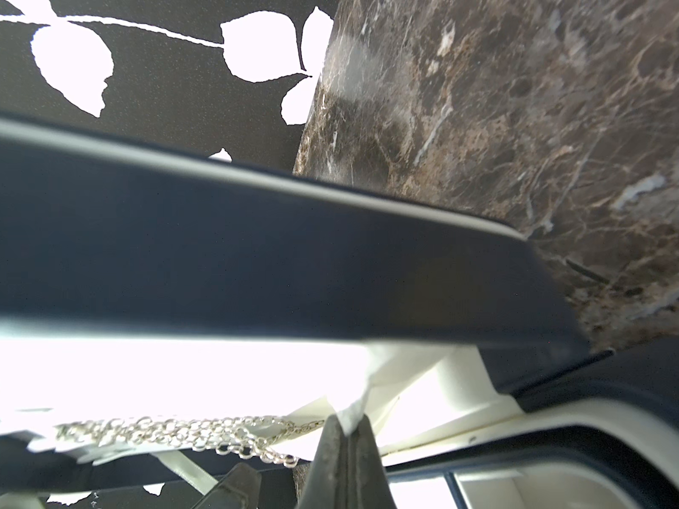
Input: How far is the surface at x=357, y=478 from where the picture was taken? Give it in cm.
Output: 6.5 centimeters
Input: Is the camera closer to the surface at x=80, y=188 than to the surface at x=472, y=151?
Output: yes
Input: Is the surface at x=622, y=119 at a shallower depth than the surface at x=397, y=130?
Output: yes
Input: How far off is the surface at x=87, y=180 from whoever took this picture? Give it in cm.
Output: 4.8 centimeters
Input: So how far away from us is the surface at x=584, y=110 in this picture? Give it in cm.
Output: 11.3 centimeters
Input: What is the true 3D distance from the surface at x=80, y=188 to the surface at x=584, y=110? Give it in cm.
Output: 16.0 centimeters
